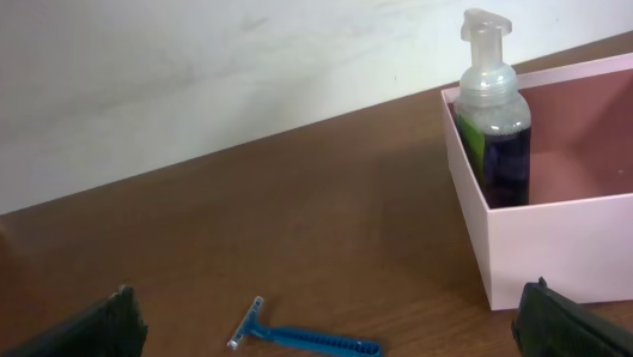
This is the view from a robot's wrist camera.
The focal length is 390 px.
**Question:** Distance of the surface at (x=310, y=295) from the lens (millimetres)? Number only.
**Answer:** 333

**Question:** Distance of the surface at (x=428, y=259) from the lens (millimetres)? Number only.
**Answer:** 327

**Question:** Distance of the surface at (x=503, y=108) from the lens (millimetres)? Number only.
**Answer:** 279

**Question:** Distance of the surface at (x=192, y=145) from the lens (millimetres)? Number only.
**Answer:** 641

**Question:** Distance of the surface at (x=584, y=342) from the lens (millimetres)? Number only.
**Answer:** 69

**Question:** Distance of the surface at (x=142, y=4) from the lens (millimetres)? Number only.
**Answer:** 534

